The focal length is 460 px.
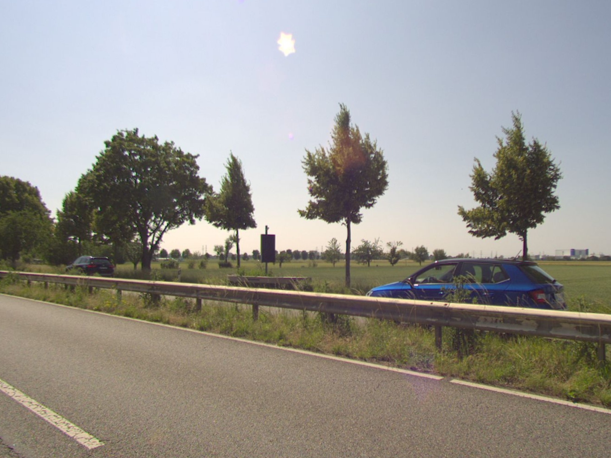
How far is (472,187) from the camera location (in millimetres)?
21027

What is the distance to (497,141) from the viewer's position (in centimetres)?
2075

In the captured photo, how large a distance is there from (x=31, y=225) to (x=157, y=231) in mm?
33688

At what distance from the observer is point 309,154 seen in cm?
2684

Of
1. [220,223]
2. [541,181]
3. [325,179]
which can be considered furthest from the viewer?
[220,223]

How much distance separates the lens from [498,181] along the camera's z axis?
63.5ft

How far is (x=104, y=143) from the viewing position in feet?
122

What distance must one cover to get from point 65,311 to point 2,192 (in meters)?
72.0

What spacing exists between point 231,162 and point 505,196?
20986 mm

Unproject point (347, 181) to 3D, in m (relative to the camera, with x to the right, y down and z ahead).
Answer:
(2.40, -2.59, 25.93)

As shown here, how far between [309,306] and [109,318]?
5410mm

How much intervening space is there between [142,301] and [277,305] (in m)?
5.82

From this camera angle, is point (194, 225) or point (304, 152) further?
point (194, 225)

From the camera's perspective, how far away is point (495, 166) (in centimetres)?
1934

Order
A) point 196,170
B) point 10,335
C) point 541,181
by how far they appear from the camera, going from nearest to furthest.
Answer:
1. point 10,335
2. point 541,181
3. point 196,170

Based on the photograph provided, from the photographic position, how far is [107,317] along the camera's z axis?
10.8 m

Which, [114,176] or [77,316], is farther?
[114,176]

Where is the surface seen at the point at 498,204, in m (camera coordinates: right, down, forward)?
(8.30, -1.04, 19.37)

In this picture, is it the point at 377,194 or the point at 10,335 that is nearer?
the point at 10,335

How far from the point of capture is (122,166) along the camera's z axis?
36210mm

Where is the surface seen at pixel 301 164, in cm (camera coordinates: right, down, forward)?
(-20, -366, 2691)

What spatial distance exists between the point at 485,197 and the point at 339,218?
965cm

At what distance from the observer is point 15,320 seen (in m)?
10.5
